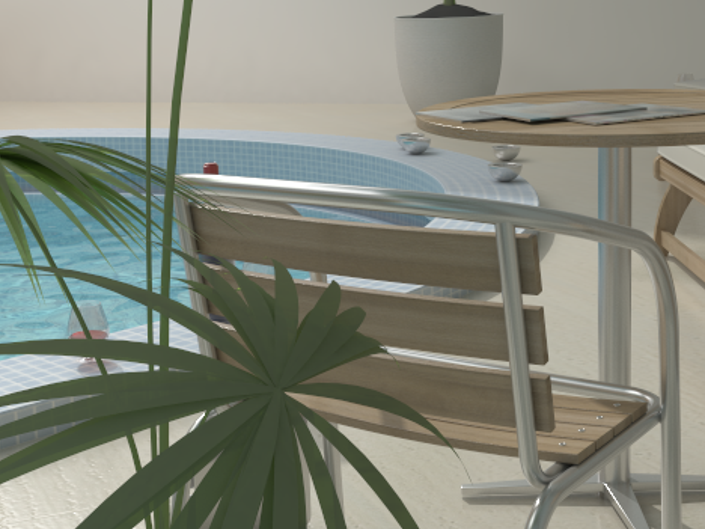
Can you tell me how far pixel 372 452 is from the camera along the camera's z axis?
2.78 metres

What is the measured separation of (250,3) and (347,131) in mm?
2096

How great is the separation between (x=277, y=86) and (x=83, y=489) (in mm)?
7198

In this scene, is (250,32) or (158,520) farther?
(250,32)

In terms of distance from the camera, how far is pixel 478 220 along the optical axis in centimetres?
154

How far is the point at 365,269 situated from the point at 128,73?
862 cm

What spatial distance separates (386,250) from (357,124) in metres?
6.63

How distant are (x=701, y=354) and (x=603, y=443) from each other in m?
1.68

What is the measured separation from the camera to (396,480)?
2640 millimetres

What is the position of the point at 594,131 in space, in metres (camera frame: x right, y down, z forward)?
(0.37, -0.21, 2.10)

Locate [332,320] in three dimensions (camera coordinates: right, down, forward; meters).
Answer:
(-0.02, 0.04, 0.99)

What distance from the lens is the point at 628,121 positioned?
221 cm

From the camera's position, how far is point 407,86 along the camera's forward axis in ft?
26.5

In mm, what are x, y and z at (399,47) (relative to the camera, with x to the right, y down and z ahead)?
(285, -1311, 8045)

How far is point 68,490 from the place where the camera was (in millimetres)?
2608

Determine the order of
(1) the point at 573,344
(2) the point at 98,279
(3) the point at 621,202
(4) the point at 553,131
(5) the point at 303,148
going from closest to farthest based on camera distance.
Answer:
(2) the point at 98,279 < (4) the point at 553,131 < (3) the point at 621,202 < (1) the point at 573,344 < (5) the point at 303,148

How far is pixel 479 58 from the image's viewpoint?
7.90 m

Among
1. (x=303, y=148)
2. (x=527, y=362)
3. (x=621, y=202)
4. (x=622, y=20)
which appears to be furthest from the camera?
(x=622, y=20)

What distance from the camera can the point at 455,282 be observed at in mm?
1638

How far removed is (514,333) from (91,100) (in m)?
8.97

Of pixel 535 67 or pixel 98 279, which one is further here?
pixel 535 67

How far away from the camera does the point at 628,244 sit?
1731mm

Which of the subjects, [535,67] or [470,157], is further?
[535,67]
